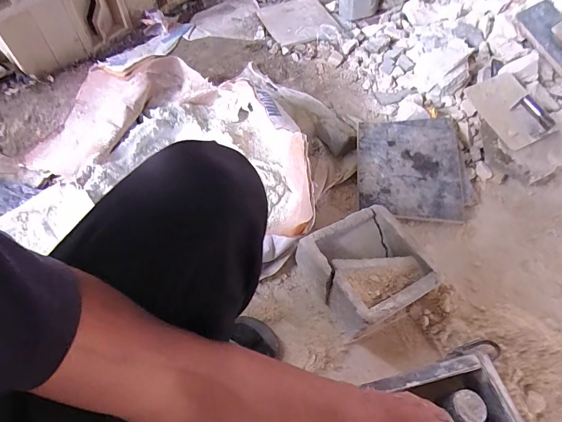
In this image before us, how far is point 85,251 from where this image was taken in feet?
0.894

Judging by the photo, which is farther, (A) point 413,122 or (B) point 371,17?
(B) point 371,17

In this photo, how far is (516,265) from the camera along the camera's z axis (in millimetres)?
757

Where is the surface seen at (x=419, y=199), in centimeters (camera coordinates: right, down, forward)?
(33.1, -2.9, 81.0)

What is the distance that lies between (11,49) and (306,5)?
0.957m

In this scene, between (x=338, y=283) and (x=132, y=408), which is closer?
(x=132, y=408)

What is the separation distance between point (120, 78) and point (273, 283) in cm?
66.7

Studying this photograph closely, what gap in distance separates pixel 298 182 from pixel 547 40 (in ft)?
2.971

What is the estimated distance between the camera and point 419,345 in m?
0.650

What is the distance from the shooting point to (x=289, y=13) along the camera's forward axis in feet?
4.030

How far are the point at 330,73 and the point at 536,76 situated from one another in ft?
1.889

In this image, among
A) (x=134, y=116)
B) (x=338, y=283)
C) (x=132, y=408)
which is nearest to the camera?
(x=132, y=408)

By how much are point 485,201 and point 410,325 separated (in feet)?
1.314

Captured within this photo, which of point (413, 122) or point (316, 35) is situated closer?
point (413, 122)

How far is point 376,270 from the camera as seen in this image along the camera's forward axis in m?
0.633

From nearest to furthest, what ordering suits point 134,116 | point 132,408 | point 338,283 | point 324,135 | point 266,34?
1. point 132,408
2. point 338,283
3. point 134,116
4. point 324,135
5. point 266,34

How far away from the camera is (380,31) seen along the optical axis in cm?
118.3

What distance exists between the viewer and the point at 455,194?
2.650 feet

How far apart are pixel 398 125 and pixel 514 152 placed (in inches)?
11.05

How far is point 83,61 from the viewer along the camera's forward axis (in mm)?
1049

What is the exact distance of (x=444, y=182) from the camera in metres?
0.818

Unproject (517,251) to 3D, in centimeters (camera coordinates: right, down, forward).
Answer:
(54.4, 9.2, 77.8)

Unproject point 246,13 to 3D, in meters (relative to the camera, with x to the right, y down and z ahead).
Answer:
(-0.129, -0.734, 1.258)
